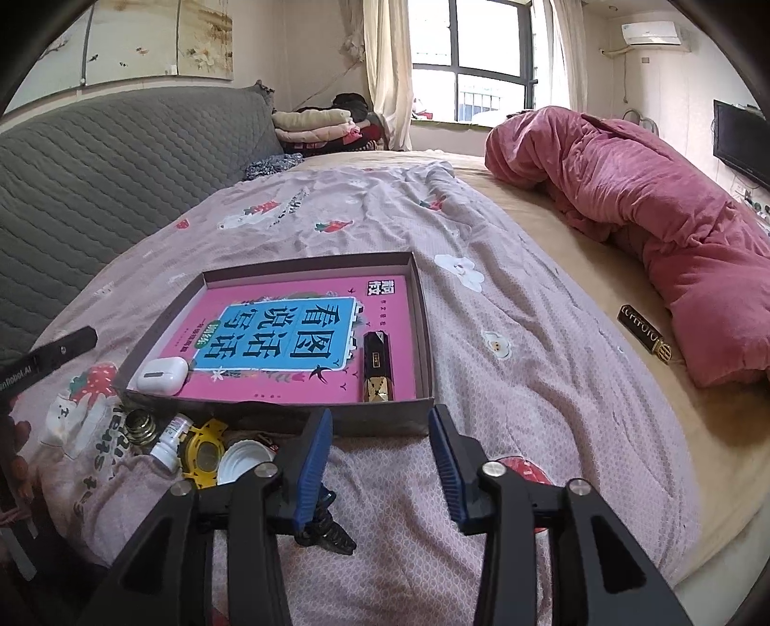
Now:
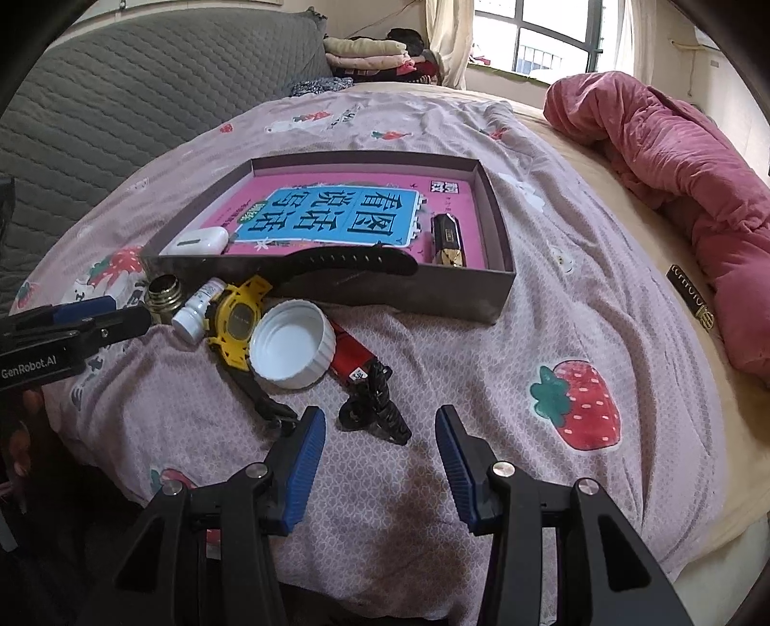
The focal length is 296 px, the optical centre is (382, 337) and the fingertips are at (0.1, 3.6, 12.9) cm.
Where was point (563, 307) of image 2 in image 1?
[494, 406]
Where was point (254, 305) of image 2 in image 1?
[216, 440]
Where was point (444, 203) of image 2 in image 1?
[380, 309]
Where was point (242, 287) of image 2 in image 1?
[203, 428]
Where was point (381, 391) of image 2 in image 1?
[323, 518]
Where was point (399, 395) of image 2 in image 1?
[343, 514]
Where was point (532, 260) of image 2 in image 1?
[463, 361]
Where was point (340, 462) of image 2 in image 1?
[301, 572]
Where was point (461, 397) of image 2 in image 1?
[395, 512]
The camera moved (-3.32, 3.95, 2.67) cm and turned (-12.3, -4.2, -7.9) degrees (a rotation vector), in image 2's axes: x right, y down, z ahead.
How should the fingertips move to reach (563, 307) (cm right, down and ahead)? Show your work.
In image 1: (494, 406)
Lens distortion: too large to triangulate
Estimated depth ≈ 17.5 cm
Right of the camera ≈ 12.4 cm
Down from the camera ≈ -2.1 cm
Offset = (right, down, depth) − fingertips = (12.4, -2.1, 17.5) − (0.1, 3.6, 12.9) = (12.3, -5.7, 4.6) cm
Is that point where the fingertips would close? no
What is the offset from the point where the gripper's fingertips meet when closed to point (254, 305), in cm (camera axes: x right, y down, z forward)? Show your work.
In image 1: (216, 440)
Lens distortion: too large to triangulate
Estimated depth ≈ 17.9 cm
Right of the camera ≈ -8.3 cm
Down from the camera ≈ -2.1 cm
Offset = (right, down, depth) − fingertips = (-8.3, -2.1, 17.9) − (0.1, 3.6, 12.9) = (-8.4, -5.7, 5.0) cm
Is that point where the fingertips would close? no
